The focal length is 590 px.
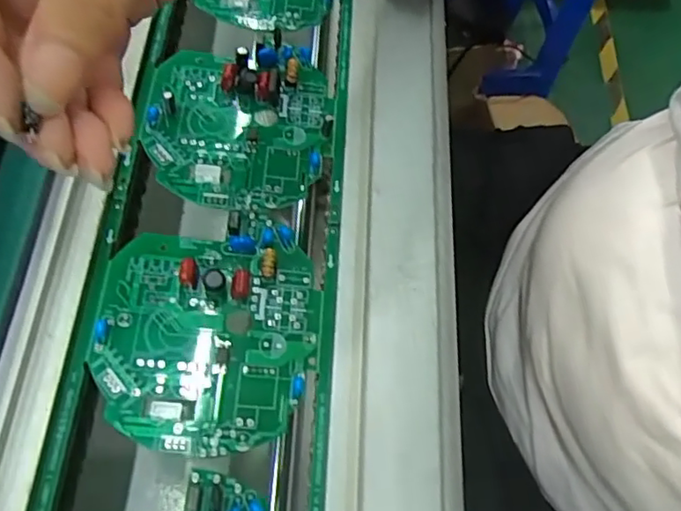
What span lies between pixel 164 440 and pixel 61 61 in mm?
129

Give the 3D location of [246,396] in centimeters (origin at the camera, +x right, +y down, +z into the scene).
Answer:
(-3.5, 5.2, 21.8)

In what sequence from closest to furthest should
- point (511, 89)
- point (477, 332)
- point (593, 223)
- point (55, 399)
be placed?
point (55, 399)
point (593, 223)
point (477, 332)
point (511, 89)

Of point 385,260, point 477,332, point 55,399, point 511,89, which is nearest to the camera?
point 55,399

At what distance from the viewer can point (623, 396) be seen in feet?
0.872

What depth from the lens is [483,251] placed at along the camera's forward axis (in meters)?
0.419

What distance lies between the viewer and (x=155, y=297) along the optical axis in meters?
0.229

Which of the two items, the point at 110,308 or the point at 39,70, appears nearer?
the point at 39,70

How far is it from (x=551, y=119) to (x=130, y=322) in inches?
40.43

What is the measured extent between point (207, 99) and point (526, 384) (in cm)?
23.8

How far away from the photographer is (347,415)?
212 millimetres

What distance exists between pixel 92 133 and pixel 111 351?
0.089 m

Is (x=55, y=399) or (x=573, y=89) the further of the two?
(x=573, y=89)

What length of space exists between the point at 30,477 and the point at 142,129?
0.473ft

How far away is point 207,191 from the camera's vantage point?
0.819 ft

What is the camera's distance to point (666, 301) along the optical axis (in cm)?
26.1

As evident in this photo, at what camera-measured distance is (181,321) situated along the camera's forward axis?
0.226 metres

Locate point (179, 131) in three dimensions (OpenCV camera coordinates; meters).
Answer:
(-0.072, -0.055, 0.261)

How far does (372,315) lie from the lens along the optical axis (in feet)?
0.750

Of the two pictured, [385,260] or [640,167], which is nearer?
[385,260]

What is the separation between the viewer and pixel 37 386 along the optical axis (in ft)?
0.671

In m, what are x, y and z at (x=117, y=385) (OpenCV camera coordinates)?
(-0.081, 0.047, 0.213)

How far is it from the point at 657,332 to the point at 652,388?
2.4 cm
